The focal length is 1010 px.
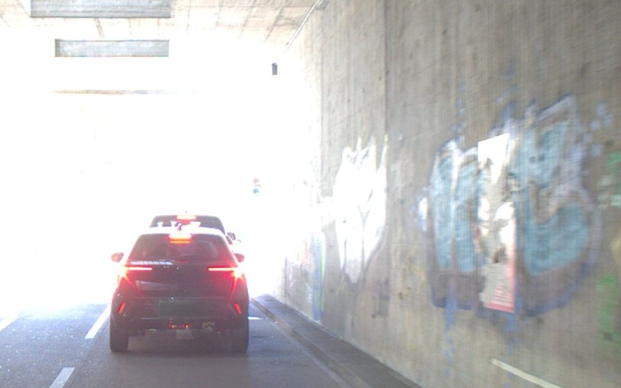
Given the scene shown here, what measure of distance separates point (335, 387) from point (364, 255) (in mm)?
2681

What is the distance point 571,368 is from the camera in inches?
244

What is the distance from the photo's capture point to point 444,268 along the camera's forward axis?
8.92 m

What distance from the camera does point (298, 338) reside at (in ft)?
48.6

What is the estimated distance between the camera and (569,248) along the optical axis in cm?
625

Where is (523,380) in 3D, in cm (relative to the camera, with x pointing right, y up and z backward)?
(146, -122, -699)

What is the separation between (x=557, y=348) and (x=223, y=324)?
653 cm

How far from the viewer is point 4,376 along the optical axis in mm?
10447

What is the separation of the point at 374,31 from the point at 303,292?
698 cm

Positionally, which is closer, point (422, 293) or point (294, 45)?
point (422, 293)

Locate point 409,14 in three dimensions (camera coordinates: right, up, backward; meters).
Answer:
(1.00, 1.73, -10.41)

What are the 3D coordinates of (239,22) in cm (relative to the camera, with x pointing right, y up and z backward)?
(-122, 281, -1758)

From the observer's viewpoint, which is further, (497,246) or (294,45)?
(294,45)

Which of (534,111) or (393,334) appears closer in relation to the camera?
(534,111)

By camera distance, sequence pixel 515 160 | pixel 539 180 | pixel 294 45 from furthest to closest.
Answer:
pixel 294 45 → pixel 515 160 → pixel 539 180

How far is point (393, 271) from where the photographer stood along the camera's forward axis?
1102 cm

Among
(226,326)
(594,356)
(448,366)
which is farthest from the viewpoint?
(226,326)

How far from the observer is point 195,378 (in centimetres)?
1050

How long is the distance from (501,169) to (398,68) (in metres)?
3.54

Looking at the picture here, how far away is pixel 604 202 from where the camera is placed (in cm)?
581

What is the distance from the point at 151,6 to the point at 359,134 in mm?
5784

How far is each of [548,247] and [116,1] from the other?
11986mm

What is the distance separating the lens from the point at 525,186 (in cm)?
700
